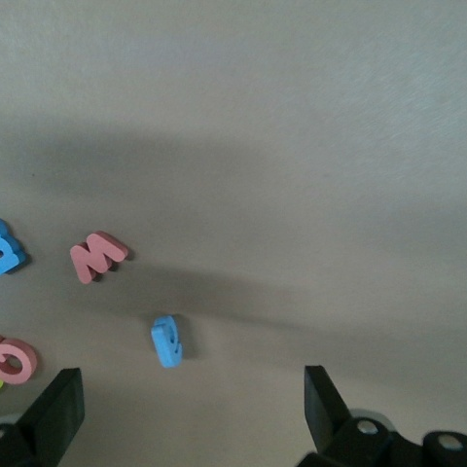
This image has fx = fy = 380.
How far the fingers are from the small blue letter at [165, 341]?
2.8 in
